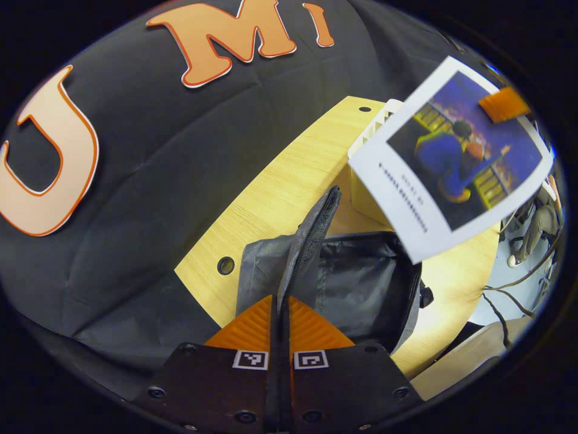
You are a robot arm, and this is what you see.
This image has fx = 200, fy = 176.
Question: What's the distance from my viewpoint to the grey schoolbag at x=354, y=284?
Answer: Roughly 0.358 m.

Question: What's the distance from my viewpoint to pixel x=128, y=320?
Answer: Roughly 0.352 m.

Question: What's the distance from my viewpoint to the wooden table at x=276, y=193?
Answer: Roughly 0.575 m.

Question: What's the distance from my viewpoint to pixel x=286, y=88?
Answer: Roughly 0.446 m.

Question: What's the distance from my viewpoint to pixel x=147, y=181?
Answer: Roughly 0.299 m.

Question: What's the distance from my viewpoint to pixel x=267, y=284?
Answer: Roughly 0.390 m.

